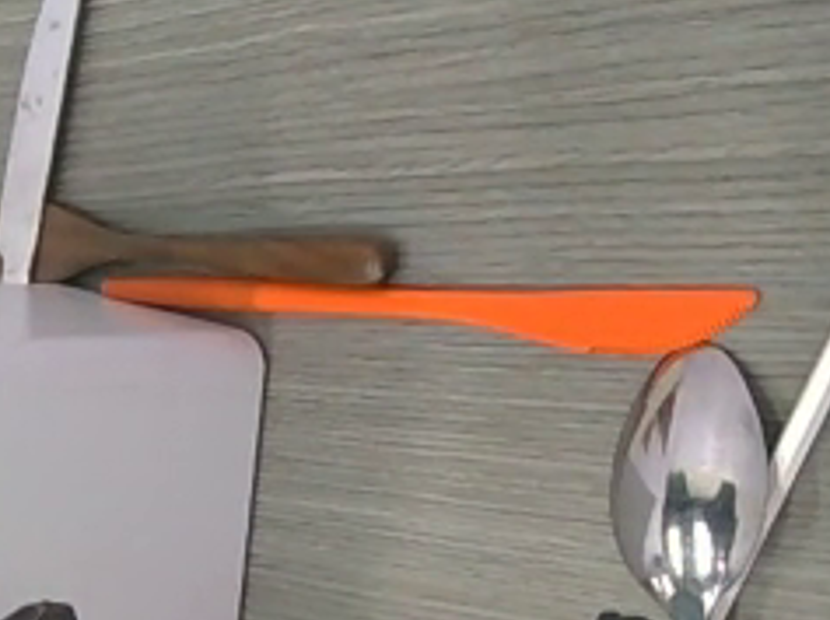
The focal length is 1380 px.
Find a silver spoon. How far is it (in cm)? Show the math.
Position in the image: (691, 481)
Edge pixels: (614, 486), (763, 511)
Span in the image = √((763 − 614)² + (511 − 486)²) = 151 px
Real span ≈ 3.1 cm
Distance = focal length × real span ÷ span in the image = 1380 × 3.1 ÷ 151 = 28.3 cm
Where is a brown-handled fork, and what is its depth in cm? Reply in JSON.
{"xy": [78, 239], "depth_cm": 39.1}
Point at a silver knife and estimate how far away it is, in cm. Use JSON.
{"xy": [47, 71], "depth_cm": 39.2}
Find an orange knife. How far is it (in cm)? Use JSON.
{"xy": [632, 317], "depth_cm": 29.2}
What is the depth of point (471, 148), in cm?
31.2
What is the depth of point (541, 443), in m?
0.31
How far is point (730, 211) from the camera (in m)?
0.28
